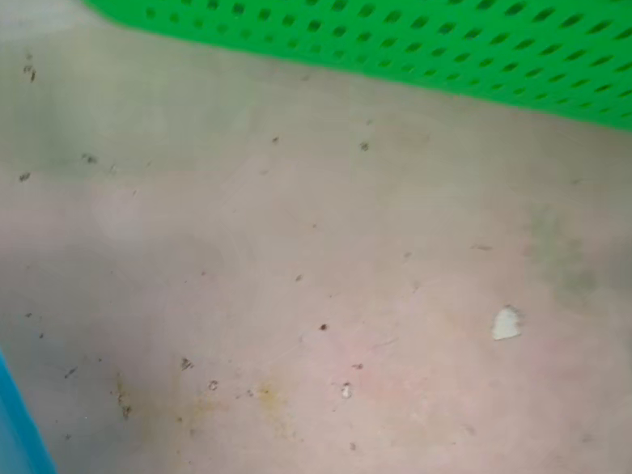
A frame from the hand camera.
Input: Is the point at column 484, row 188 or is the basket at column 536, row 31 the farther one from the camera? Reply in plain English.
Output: The point at column 484, row 188, it's more distant.
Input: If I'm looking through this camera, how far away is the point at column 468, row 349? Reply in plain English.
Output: I'd say 18.7cm.
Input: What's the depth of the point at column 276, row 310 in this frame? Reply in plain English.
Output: Roughly 17.2cm from the viewpoint.
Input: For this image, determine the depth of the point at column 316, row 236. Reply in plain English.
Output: It's 18.3cm away.
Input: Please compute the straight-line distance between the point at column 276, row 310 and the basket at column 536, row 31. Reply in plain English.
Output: 9.5cm
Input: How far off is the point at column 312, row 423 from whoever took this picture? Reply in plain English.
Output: Looks like 16.5cm.
